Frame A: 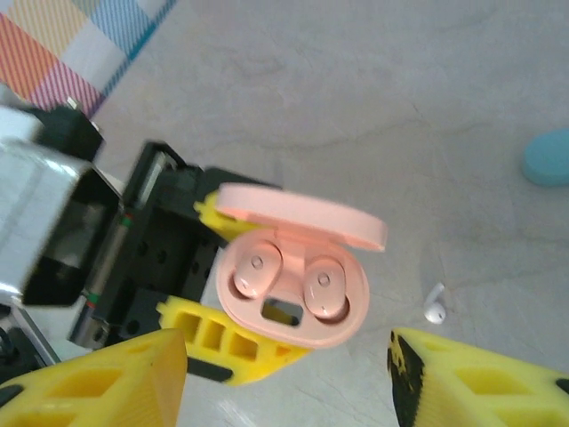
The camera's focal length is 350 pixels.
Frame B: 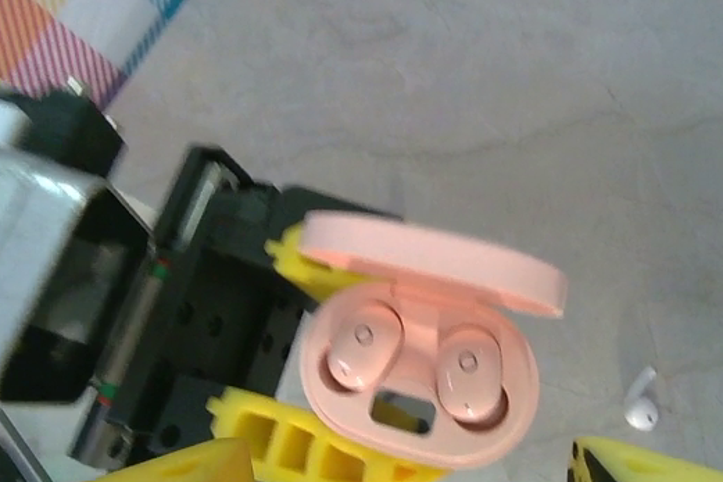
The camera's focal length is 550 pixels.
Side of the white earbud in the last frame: right.
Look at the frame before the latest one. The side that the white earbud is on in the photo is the right.
